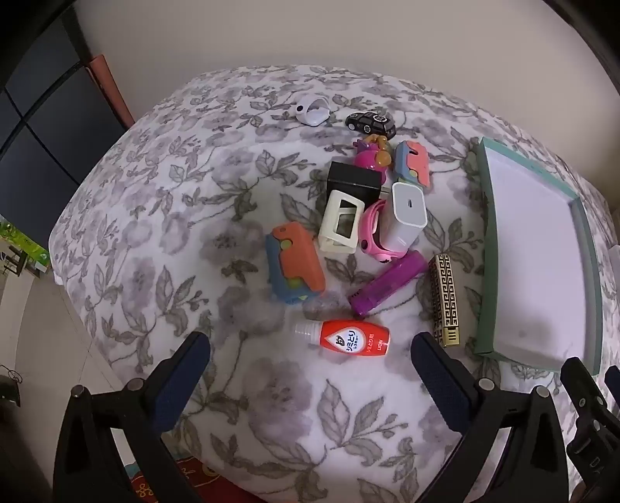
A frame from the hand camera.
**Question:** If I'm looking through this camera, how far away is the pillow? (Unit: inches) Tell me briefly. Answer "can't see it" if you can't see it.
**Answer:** can't see it

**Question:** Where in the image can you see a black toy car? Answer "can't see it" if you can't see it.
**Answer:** (370, 122)

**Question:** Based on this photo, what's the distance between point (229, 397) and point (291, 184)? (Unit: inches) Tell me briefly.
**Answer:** 9.0 in

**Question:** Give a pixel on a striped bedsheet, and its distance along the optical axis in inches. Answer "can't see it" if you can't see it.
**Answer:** can't see it

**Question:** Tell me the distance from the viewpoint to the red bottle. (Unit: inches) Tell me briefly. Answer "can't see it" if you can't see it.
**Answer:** It's roughly 6.6 in from the lens.

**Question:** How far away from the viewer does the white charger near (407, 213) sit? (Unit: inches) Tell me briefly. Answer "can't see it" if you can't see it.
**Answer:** Close to 6.3 in.

